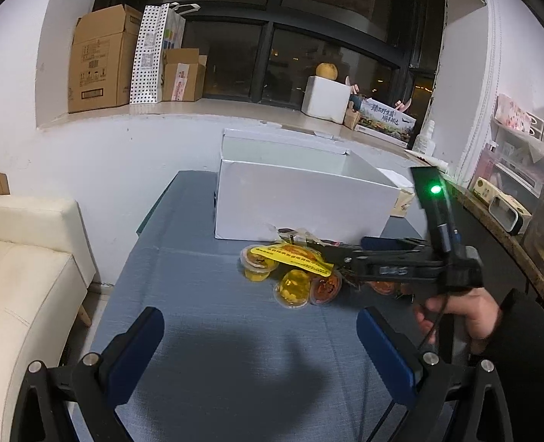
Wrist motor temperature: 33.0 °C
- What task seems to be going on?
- Sorting items beside a bin
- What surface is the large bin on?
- It is on a dark grey tabletop.
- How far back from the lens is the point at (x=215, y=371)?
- 17.5 cm
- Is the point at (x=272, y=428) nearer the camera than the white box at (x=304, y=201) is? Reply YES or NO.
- YES
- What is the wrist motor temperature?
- 33.0 °C
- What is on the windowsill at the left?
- Cardboard boxes are on the windowsill at the left.
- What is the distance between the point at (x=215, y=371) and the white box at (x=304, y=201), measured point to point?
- 24.0 cm
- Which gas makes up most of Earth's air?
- Nitrogen
